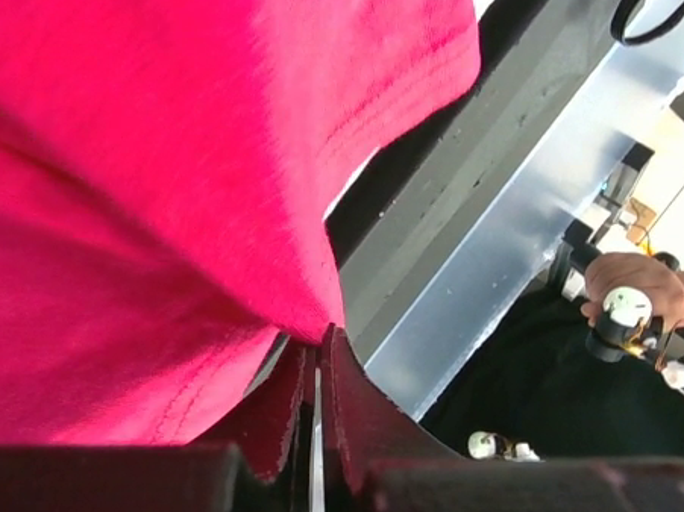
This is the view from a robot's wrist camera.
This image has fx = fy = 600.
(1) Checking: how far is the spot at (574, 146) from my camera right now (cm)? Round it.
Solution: The spot at (574, 146) sits about 44 cm away.
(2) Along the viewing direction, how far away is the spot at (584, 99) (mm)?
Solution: I'd say 373 mm.
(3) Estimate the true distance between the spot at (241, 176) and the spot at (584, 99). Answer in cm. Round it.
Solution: They're about 33 cm apart.
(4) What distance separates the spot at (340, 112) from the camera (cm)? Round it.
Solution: Approximately 14 cm.
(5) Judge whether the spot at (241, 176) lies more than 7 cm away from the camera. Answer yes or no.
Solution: Yes
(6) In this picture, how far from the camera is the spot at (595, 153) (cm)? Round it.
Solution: 54 cm, roughly.
